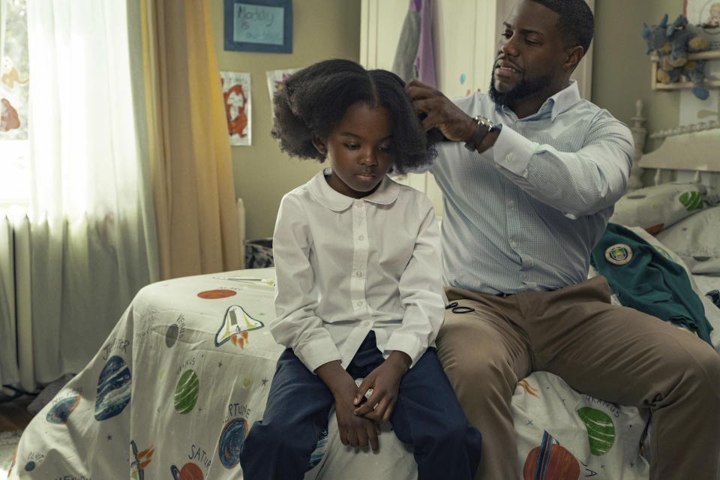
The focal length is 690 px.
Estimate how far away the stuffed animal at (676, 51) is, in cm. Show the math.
Opposite edges: (644, 23), (705, 99)
Real span ≈ 39.5 cm
Span in pixels = √((705 - 644)² + (99 - 23)²) = 97 px
Distance = focal length × real span / span in pixels = 690 × 39.5 / 97 = 281.0 cm
